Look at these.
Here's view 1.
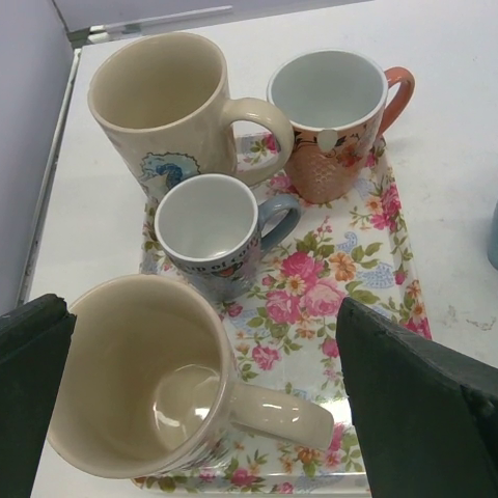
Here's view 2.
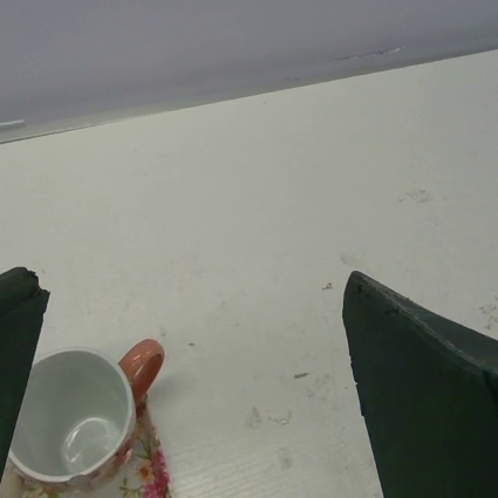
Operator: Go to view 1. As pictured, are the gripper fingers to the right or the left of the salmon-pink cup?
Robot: left
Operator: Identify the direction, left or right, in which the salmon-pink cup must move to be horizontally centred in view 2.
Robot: right
